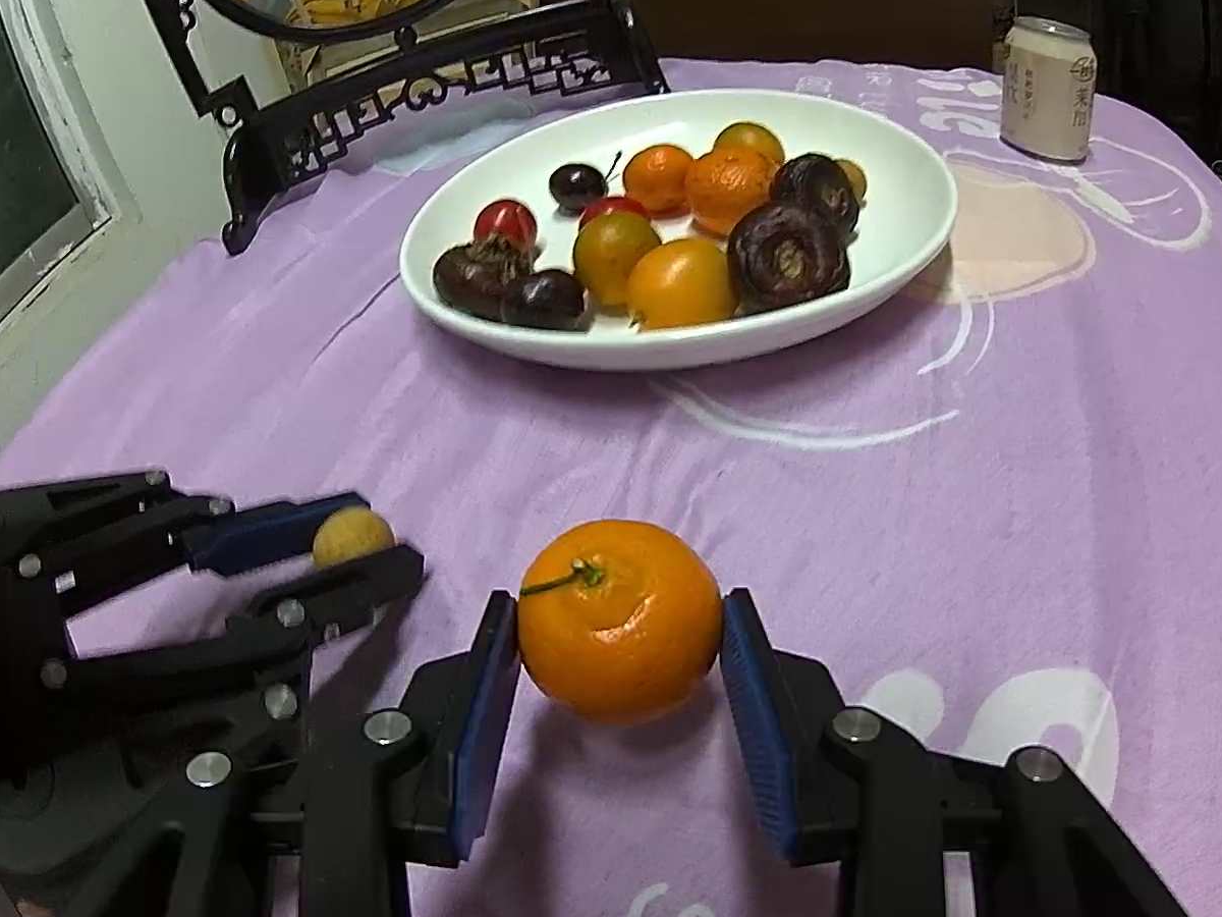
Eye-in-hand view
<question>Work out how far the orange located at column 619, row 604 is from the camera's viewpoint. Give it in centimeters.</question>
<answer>Somewhere near 10.4 centimeters.</answer>
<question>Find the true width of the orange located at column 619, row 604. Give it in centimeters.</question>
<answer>Just about 3.6 centimeters.</answer>
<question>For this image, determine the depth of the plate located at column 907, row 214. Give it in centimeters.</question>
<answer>About 24.2 centimeters from the camera.</answer>
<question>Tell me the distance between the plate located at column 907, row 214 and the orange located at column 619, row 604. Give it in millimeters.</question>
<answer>Best guess: 227 millimeters.</answer>
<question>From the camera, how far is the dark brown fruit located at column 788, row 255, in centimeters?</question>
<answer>Approximately 18.9 centimeters.</answer>
